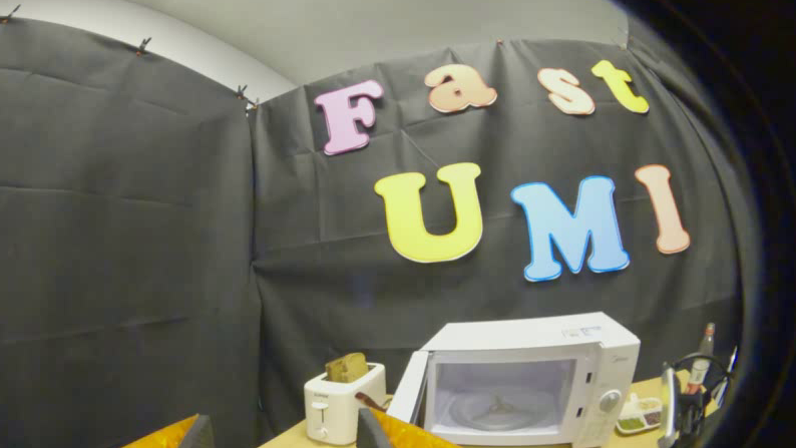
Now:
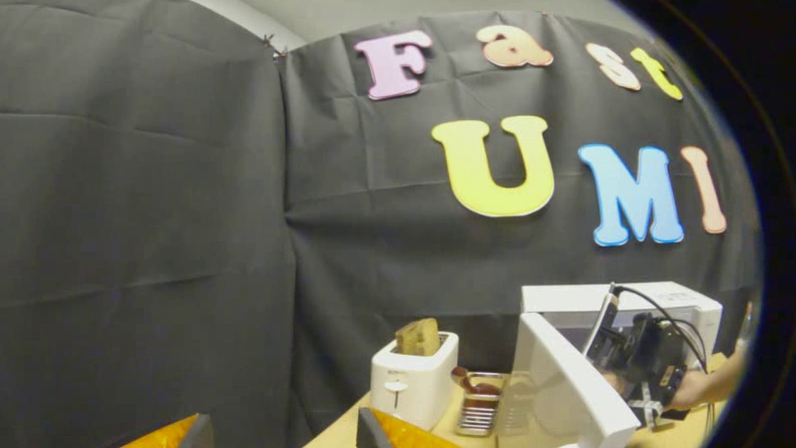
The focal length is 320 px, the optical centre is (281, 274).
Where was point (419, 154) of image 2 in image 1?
[364, 207]
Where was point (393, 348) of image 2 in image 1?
[324, 376]
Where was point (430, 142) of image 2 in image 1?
[373, 196]
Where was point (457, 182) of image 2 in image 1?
[394, 233]
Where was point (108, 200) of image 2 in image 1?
[104, 260]
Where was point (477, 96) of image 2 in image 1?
[419, 146]
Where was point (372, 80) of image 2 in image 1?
[327, 136]
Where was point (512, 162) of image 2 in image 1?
[444, 211]
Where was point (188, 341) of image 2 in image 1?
[168, 368]
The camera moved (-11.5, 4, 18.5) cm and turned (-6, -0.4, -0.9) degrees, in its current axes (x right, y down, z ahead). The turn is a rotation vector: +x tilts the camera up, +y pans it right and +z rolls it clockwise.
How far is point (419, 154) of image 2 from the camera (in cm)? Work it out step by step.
In image 1: (364, 207)
Lens distortion: too large to triangulate
Depth by eye ≈ 82.9 cm
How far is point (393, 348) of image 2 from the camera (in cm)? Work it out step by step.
In image 1: (324, 376)
Lens distortion: too large to triangulate
Depth by eye ≈ 60.9 cm
